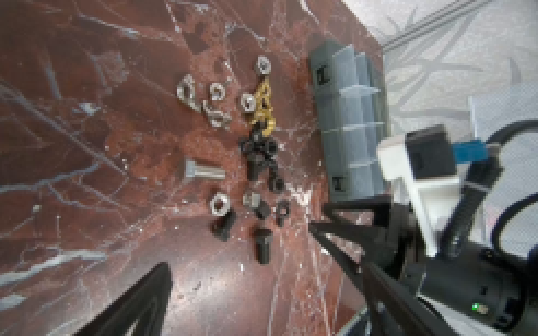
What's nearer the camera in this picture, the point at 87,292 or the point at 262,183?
Looks like the point at 87,292.

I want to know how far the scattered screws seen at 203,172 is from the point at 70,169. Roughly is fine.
~0.10 m

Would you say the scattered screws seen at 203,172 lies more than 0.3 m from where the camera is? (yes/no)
No.

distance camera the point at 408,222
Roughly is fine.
Around 0.18 m.

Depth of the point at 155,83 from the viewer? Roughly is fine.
Close to 0.19 m.

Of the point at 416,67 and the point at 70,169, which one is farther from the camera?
Looks like the point at 416,67.

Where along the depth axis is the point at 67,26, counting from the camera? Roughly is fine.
Somewhere near 0.15 m.

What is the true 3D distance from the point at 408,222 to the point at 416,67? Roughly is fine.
About 0.68 m apart.

